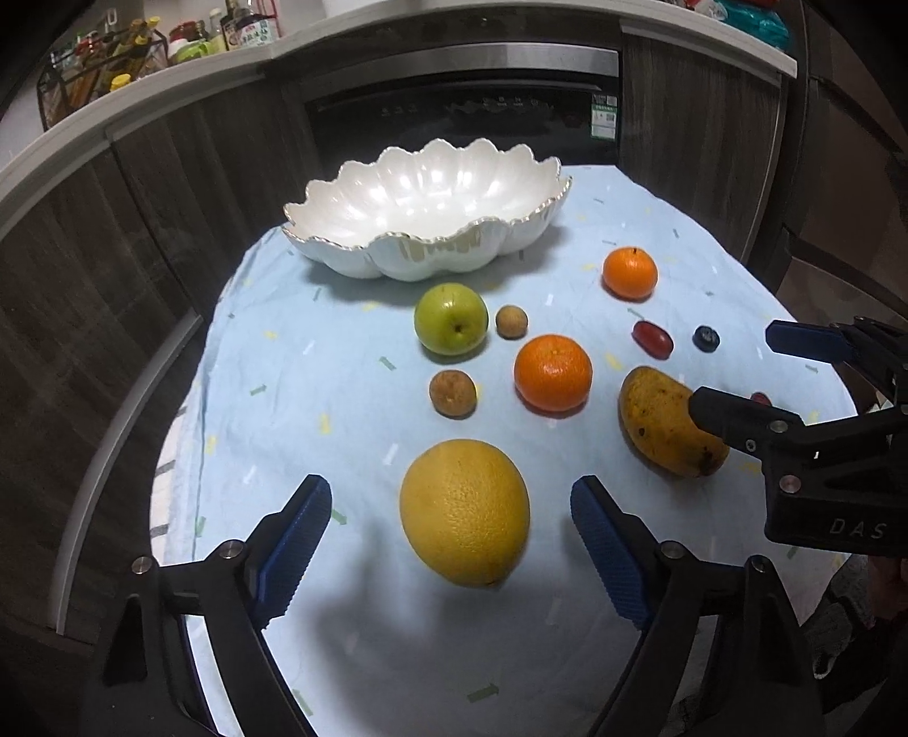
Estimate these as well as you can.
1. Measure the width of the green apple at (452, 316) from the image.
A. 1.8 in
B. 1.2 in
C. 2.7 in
A
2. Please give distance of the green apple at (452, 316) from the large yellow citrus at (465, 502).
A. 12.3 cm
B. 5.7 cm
A
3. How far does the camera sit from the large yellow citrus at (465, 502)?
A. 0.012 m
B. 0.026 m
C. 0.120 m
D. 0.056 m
C
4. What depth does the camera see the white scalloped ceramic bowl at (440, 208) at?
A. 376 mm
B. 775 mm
A
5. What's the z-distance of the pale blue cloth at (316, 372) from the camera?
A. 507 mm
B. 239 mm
B
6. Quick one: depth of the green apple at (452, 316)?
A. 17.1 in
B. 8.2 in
B
